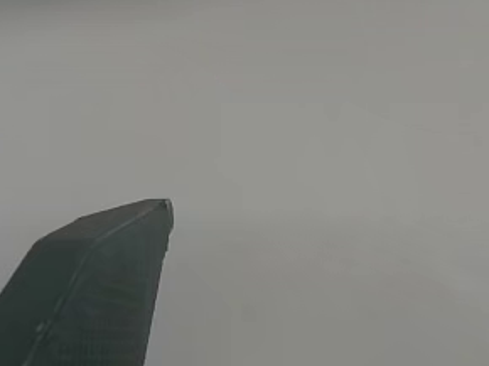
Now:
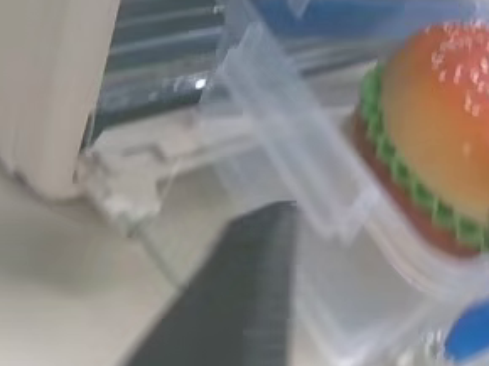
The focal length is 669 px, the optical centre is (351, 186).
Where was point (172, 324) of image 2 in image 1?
on the gripper
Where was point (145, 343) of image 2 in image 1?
on the gripper
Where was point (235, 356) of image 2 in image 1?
on the gripper
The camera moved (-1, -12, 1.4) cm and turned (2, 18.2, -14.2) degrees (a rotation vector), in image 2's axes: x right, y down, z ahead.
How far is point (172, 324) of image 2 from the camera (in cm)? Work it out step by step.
Same point in image 1: it moves with the camera, so can't triangulate
Estimated depth ~ 7.2 cm
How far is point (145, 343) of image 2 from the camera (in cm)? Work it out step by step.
Same point in image 1: it moves with the camera, so can't triangulate
Estimated depth ~ 7.1 cm
